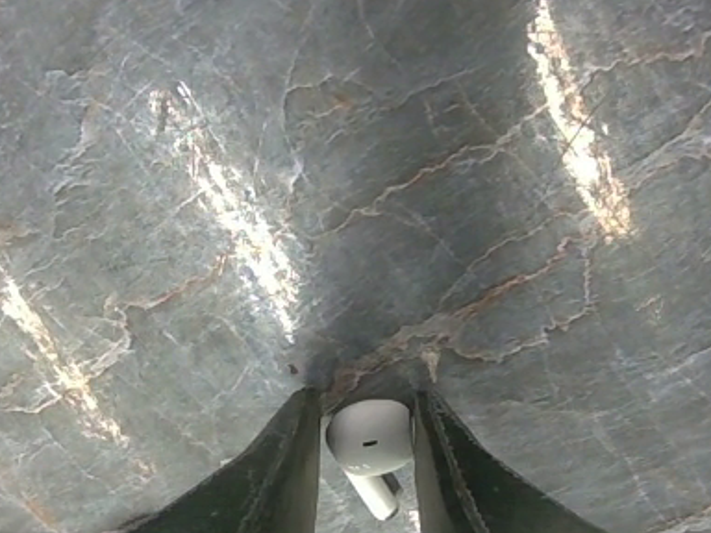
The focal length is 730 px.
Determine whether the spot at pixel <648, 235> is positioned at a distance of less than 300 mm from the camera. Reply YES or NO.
YES
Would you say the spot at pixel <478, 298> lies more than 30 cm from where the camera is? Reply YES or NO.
NO
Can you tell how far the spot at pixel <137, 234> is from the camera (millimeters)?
That's 141 mm.
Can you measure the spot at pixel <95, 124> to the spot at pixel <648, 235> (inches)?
Close to 4.0 in.
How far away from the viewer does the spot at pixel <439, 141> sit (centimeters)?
I'd say 12.8 cm.
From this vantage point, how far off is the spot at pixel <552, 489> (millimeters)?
Looks like 156 mm.
